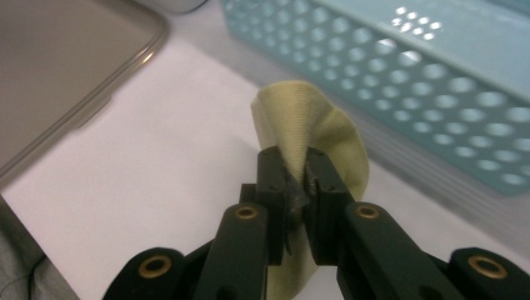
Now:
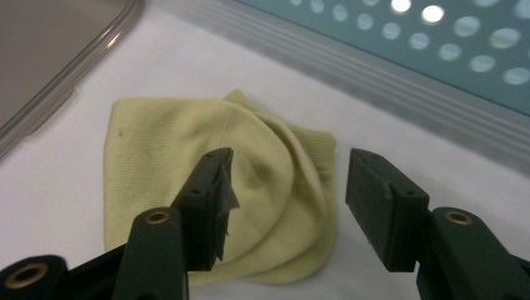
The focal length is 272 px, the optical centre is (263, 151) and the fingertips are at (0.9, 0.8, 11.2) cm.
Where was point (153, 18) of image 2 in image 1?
[176, 44]
